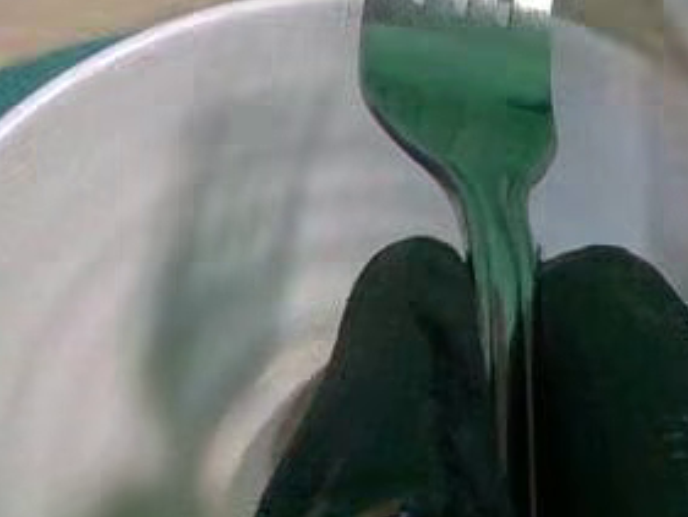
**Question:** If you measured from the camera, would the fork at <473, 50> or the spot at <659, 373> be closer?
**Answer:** The spot at <659, 373>.

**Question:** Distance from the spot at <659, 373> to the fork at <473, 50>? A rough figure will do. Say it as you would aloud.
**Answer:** Six centimetres.

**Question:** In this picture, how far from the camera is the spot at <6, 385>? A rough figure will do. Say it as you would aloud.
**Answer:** Seventeen centimetres.

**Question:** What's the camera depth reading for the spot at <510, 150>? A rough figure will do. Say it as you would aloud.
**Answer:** Eleven centimetres.

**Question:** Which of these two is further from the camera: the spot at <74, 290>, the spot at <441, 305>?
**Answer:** The spot at <74, 290>.

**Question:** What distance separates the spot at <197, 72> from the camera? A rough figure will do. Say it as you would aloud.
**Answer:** Eighteen centimetres.

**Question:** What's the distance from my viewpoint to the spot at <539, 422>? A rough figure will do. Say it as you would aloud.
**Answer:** Eight centimetres.

